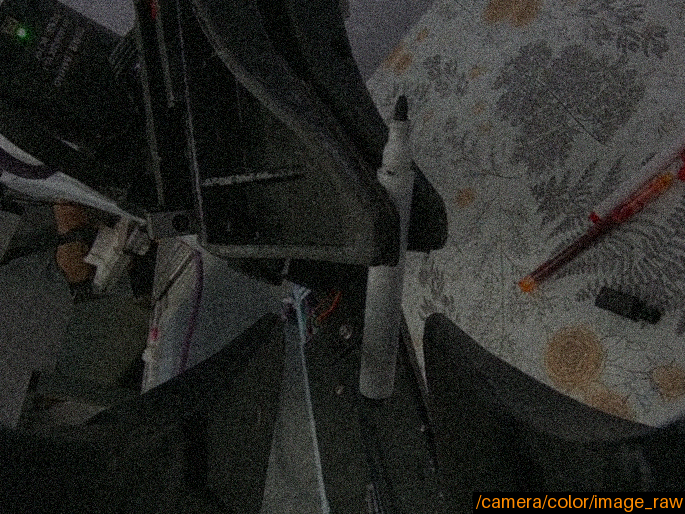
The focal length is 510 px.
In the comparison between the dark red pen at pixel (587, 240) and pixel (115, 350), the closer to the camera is the dark red pen at pixel (587, 240).
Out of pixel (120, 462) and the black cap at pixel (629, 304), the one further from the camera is the black cap at pixel (629, 304).
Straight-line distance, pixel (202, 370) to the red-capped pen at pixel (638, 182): 0.31 m.
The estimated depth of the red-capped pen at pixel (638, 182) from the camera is 0.31 m.
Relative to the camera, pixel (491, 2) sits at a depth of 0.51 m.
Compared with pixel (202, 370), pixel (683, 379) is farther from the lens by 0.16 m.
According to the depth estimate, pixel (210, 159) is 0.16 m from the camera.
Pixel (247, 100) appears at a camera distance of 0.16 m.
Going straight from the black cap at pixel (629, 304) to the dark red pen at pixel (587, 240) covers 0.06 m.
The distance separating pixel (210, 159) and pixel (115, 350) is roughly 2.79 m.
